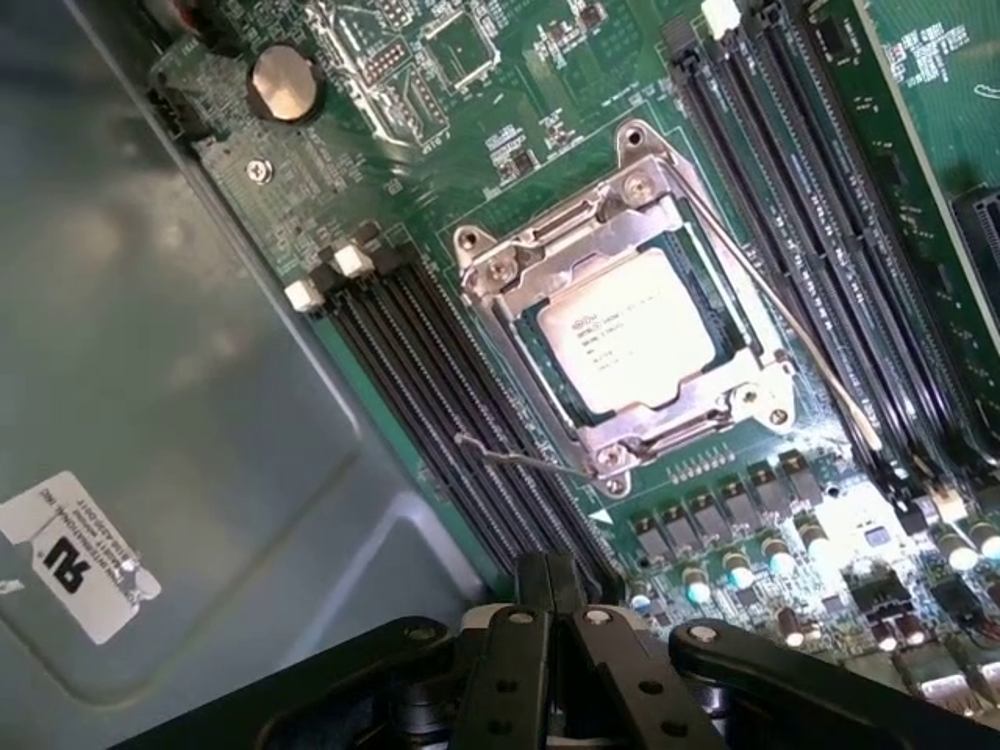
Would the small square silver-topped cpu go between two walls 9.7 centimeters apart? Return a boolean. true
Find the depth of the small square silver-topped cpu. From the lens, the small square silver-topped cpu is about 18.2 centimeters away.
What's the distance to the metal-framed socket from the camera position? Seen from the camera, the metal-framed socket lies at a depth of 18.3 centimeters.
